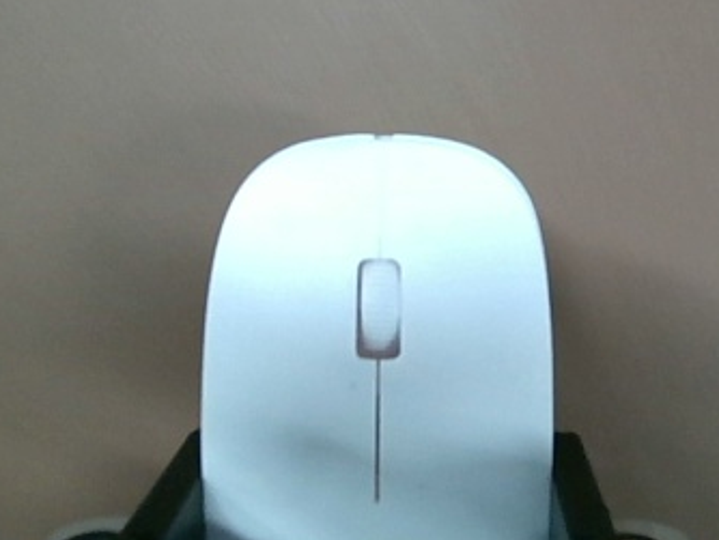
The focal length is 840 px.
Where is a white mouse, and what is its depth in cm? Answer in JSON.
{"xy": [377, 446], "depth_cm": 13.3}
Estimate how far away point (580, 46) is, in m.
0.18
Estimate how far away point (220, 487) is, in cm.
13.3
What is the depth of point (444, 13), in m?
0.18
